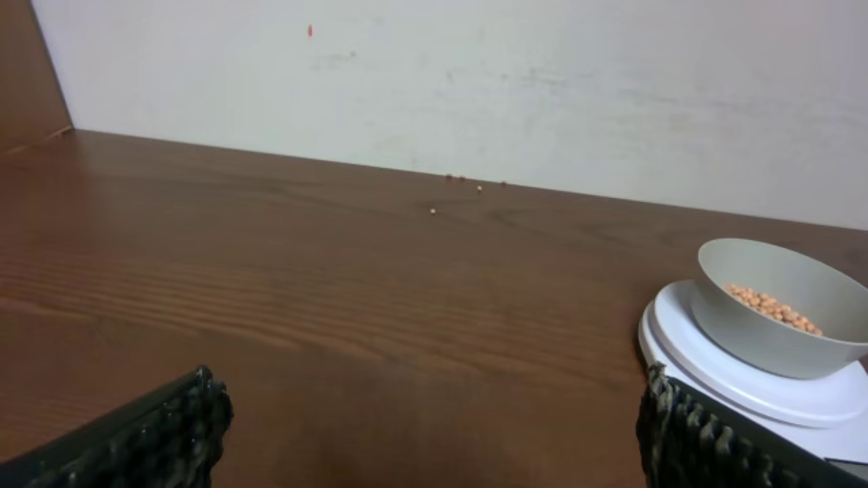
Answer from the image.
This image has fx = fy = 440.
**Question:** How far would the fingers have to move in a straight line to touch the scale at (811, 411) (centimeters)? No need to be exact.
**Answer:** roughly 31 centimeters

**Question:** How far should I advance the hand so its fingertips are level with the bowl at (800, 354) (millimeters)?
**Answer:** roughly 141 millimeters

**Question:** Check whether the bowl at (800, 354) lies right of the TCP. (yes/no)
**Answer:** yes

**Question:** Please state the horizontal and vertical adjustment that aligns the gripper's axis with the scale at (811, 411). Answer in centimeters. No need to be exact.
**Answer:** right 24 centimeters / down 14 centimeters

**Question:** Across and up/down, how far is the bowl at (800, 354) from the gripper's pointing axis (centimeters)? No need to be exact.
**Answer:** right 22 centimeters / down 11 centimeters

